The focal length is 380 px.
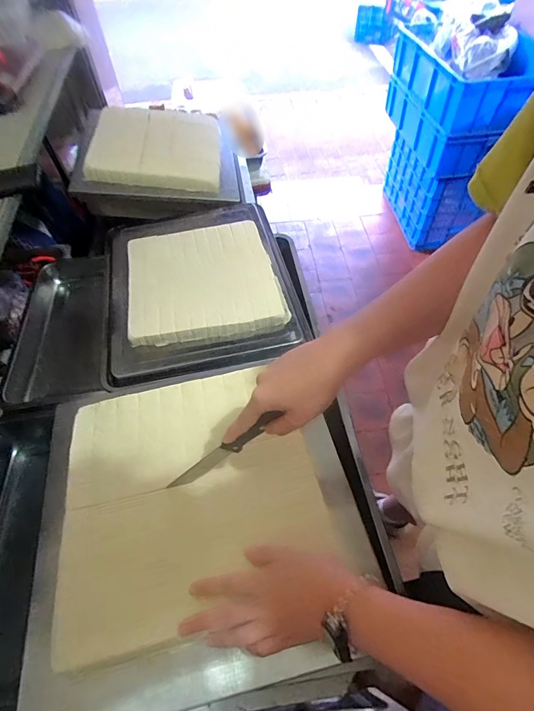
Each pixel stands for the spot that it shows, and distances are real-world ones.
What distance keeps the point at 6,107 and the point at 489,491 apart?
1.01 metres

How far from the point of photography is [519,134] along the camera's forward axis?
276 millimetres

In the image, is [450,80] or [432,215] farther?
[432,215]

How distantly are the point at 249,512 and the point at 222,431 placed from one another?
11.6 cm

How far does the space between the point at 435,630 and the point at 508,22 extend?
2.25 m

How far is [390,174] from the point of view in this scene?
7.060 feet

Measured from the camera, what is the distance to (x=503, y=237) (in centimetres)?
27.0

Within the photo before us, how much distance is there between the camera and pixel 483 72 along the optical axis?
162.4 cm

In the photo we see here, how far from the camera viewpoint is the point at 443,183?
5.281 feet

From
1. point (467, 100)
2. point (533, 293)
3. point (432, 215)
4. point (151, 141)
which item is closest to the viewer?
point (533, 293)

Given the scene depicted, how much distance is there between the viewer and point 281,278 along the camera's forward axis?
820mm

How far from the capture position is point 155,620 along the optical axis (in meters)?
0.40

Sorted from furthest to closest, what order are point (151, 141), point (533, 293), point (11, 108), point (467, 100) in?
point (467, 100) → point (151, 141) → point (11, 108) → point (533, 293)

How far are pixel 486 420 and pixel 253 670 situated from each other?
36.2 cm

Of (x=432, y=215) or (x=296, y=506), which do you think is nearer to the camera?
(x=296, y=506)

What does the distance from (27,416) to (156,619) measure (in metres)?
0.40

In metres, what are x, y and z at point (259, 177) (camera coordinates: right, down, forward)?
(-0.029, -0.645, 1.362)

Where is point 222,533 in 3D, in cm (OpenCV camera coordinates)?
(-5.2, 20.8, 44.2)

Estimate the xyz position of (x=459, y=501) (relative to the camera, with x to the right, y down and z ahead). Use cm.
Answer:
(13.2, 10.1, 25.9)

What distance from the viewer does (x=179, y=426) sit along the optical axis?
0.53 m

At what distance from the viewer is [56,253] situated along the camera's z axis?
1.05 meters

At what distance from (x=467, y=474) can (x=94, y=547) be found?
40.9 cm

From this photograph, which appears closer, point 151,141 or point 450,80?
point 151,141
